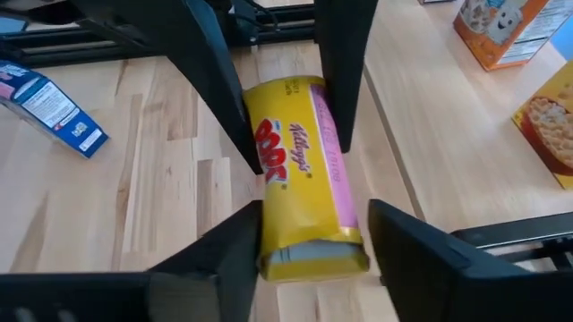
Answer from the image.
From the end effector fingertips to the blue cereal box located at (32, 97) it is 358 millimeters.
